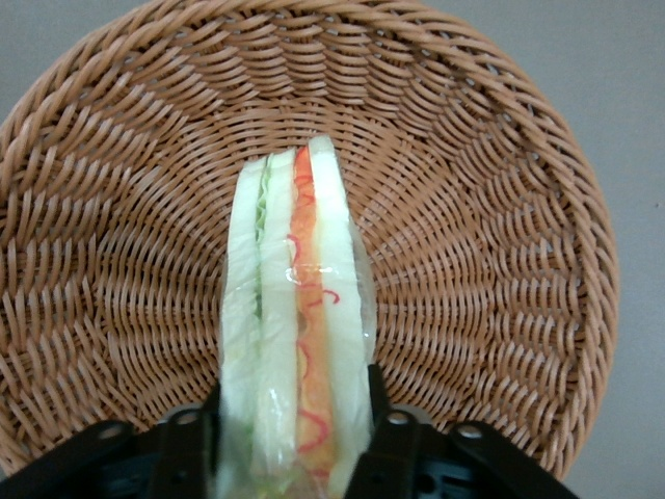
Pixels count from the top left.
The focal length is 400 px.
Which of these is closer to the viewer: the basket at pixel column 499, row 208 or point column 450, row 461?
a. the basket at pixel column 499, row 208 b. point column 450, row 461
b.
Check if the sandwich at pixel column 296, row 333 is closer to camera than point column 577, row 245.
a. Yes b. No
a.
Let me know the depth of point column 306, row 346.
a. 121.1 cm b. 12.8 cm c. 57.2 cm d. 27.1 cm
b.
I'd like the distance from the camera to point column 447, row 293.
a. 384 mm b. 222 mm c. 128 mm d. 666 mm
b.
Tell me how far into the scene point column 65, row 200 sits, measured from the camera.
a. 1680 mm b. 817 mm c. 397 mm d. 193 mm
d.
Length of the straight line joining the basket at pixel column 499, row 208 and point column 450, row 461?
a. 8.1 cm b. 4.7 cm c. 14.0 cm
c.
